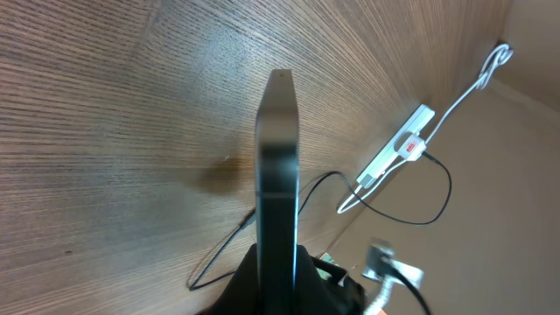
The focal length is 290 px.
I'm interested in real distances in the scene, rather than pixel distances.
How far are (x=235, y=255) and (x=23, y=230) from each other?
288 mm

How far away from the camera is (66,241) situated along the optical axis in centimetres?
18.2

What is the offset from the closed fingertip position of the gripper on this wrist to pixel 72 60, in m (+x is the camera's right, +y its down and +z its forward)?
(-0.088, -0.075, 0.024)

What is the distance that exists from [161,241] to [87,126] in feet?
0.48

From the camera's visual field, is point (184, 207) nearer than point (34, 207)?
No

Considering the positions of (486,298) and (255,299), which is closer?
(255,299)

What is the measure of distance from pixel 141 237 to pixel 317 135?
20.6 cm

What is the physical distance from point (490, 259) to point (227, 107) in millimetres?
947

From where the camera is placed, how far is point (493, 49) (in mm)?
678

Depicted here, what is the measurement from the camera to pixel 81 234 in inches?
7.37

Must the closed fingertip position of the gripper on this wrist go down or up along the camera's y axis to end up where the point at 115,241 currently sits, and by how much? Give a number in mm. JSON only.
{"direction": "down", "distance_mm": 29}

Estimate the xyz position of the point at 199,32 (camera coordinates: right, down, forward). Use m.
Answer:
(-0.043, -0.067, 0.151)

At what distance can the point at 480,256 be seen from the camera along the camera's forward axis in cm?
82.2

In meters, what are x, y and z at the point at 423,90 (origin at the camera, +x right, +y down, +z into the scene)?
(0.257, -0.122, 0.506)

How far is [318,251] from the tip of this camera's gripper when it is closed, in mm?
905

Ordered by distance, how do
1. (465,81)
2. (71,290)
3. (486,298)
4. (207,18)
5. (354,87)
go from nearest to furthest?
(207,18) < (71,290) < (354,87) < (465,81) < (486,298)

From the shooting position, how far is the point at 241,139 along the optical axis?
0.777 feet

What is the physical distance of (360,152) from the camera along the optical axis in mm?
492

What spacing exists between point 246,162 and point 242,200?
0.06 meters

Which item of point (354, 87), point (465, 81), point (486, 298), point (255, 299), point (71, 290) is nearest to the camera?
point (255, 299)

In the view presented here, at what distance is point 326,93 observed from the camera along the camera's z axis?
0.28 meters

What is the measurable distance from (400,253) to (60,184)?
0.98 m

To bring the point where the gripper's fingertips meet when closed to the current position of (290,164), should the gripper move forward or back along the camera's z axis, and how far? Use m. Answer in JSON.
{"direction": "back", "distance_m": 0.037}

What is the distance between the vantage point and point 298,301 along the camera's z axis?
62mm

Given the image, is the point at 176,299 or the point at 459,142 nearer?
the point at 176,299

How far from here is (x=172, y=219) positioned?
24.7cm

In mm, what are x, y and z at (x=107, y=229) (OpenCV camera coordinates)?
(-123, 51, 200)
